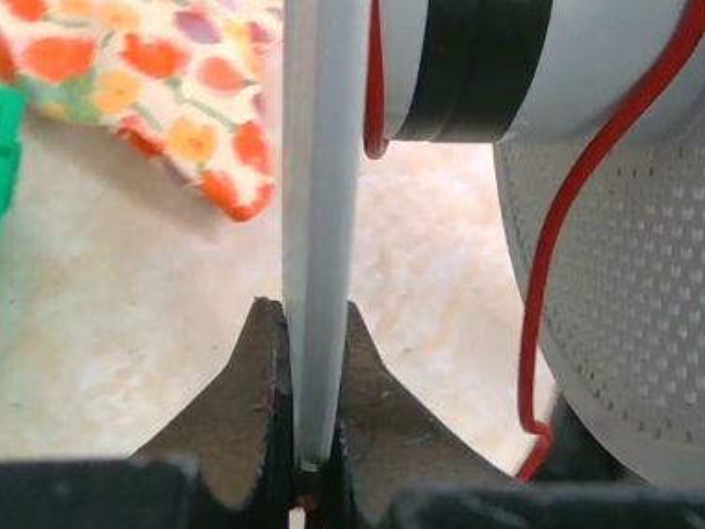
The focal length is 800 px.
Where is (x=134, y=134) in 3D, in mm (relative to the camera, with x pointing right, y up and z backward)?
(-124, 74, -446)

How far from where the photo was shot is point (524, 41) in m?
0.12

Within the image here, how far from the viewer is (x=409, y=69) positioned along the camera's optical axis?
0.416 feet

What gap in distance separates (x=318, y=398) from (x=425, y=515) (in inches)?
2.30

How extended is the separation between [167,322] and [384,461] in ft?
1.33

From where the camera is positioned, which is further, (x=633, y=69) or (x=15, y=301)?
(x=15, y=301)

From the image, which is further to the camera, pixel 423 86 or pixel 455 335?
pixel 455 335

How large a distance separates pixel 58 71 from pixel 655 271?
39.6 cm

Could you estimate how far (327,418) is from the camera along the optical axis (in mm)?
89

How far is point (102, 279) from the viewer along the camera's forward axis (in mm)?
458

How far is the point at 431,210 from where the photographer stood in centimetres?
56.5

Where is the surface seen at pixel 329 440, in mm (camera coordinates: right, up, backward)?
(-3, -18, -86)

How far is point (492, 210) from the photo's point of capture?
1.921 ft

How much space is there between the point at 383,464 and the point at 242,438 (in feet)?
0.05

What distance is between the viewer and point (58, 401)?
0.43 metres

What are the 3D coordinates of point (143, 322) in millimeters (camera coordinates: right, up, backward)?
(-121, -33, -460)

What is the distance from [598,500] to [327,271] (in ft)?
0.16

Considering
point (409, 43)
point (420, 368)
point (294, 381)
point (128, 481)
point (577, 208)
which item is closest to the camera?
point (128, 481)

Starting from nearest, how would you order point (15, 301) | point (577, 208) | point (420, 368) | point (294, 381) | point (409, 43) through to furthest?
point (294, 381), point (409, 43), point (577, 208), point (15, 301), point (420, 368)

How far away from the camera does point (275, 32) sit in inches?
21.65

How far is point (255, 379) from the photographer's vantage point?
0.10 meters

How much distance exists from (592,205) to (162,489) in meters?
0.14

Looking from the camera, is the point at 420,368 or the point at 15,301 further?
the point at 420,368
